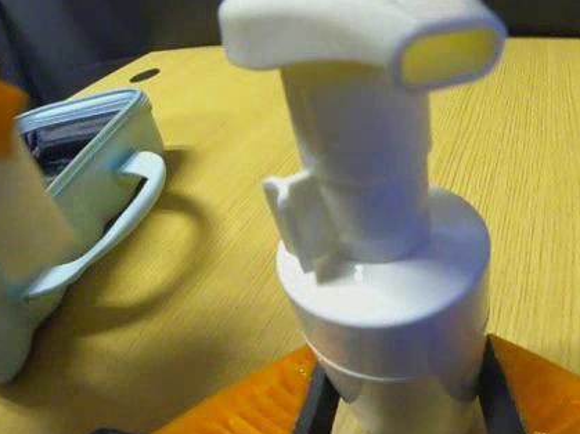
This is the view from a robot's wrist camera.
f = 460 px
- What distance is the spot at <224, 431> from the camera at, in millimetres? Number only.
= 97
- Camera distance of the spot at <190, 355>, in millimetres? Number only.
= 238
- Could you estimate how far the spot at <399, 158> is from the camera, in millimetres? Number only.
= 69
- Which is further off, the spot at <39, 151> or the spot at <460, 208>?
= spot at <39, 151>
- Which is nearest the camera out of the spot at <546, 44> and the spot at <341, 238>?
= spot at <341, 238>
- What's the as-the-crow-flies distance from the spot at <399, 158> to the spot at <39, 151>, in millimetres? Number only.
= 498
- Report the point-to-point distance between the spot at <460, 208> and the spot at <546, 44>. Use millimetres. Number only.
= 506
